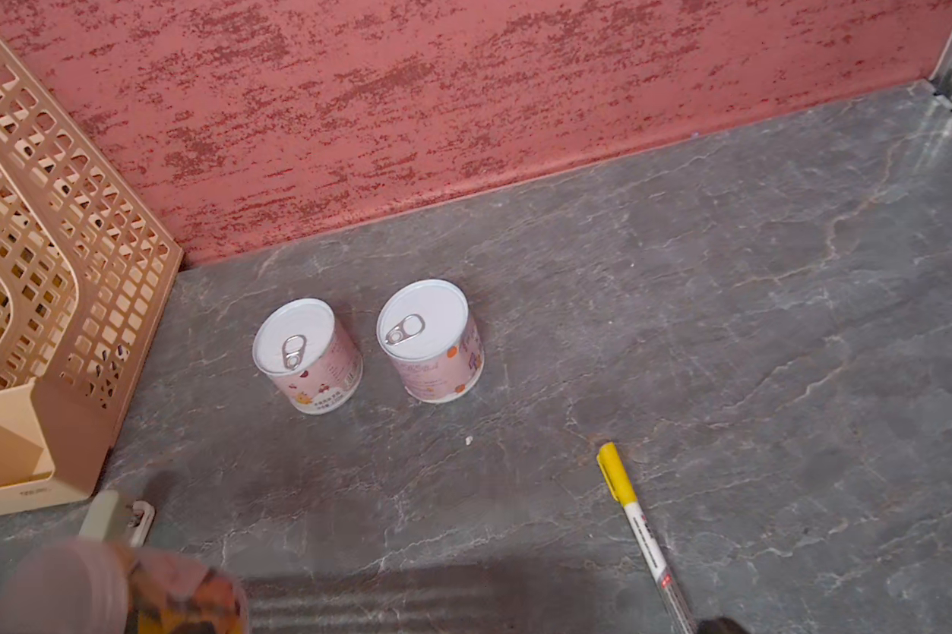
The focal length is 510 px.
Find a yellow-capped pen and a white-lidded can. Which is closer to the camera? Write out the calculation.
Yellow-capped pen: at (610, 463), depth: about 35.3 cm
White-lidded can: at (306, 353), depth: about 42.0 cm
Depths: 35.3 < 42.0
Answer: yellow-capped pen
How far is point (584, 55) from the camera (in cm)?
49.1
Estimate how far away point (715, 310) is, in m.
0.407
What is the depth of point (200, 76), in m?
0.498
